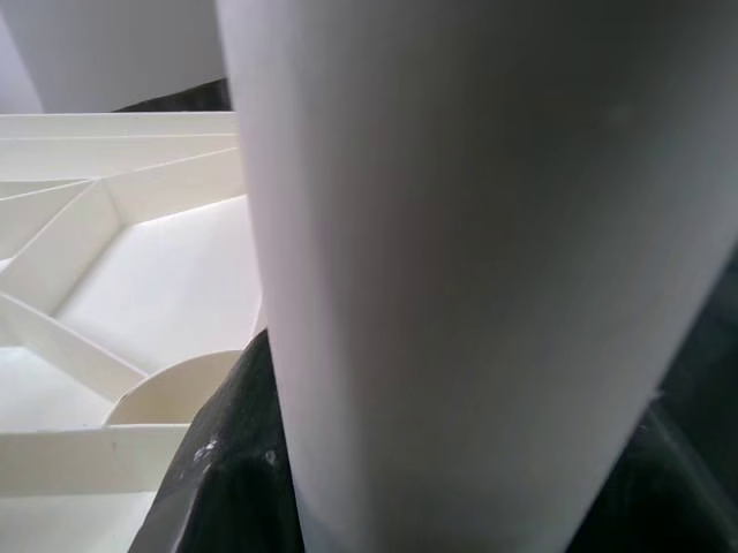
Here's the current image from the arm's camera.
Q1. Estimate depth: pixel column 347, row 379.
A1. 53 mm

Q2. Who's farther from the camera here, pixel column 243, row 416 or pixel column 128, row 369?
A2. pixel column 128, row 369

Q3. Tell which is farther away: pixel column 74, row 495 or pixel column 649, row 39.
A3. pixel column 74, row 495

Q4. So how far is pixel column 128, row 369 from pixel column 347, row 379?
A4. 145 mm

Q5. How far away does pixel column 361, row 345 sit from the point where this was shot?
A5. 50 mm

Q6. Give the depth of pixel column 544, row 99 relative to the camera.
A6. 37 mm

Q7. Pixel column 544, row 99 to pixel column 243, row 416, how far?
A7. 52 mm

